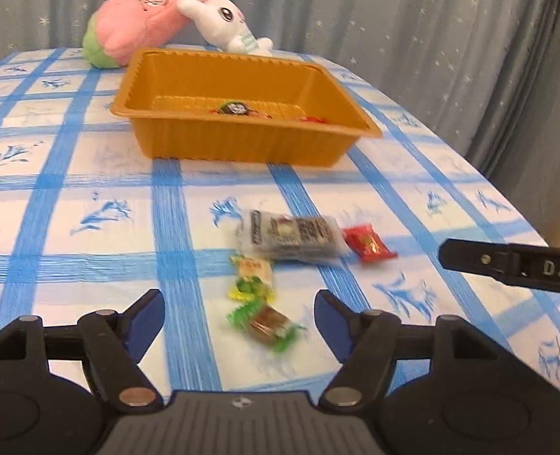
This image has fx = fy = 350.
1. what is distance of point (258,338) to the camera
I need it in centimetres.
21.1
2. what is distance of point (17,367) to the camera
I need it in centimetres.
5.6
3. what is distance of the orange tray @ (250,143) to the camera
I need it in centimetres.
34.0
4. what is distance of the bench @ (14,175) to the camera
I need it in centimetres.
26.7
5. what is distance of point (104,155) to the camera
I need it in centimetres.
32.3
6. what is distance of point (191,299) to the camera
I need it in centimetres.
22.4
